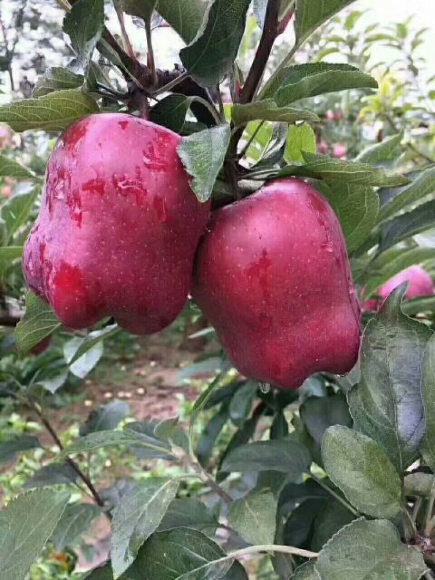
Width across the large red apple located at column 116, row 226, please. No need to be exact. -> Roughly 8 cm
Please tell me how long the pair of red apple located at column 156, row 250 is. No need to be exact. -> Roughly 14 cm
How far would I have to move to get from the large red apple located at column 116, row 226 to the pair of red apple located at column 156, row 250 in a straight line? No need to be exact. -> Roughly 2 cm
